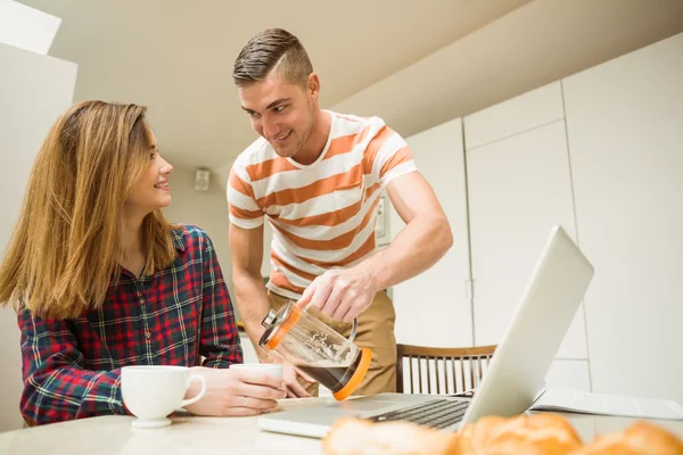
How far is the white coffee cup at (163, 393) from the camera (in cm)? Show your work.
Edges: (121, 392), (205, 392)
True size ≈ 9.8 cm
Size in pixels = 205 - 121 = 84 px
Focal length ≈ 470 px
Distance = focal length * true size / size in pixels = 470 * 9.8 / 84 = 54.8 cm
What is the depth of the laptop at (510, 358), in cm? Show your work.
Edges: (260, 428), (565, 230)
True size ≈ 38.4 cm
Size in pixels = sqrt((565 - 260)^2 + (428 - 230)^2) = 364 px
Distance = focal length * true size / size in pixels = 470 * 38.4 / 364 = 49.6 cm
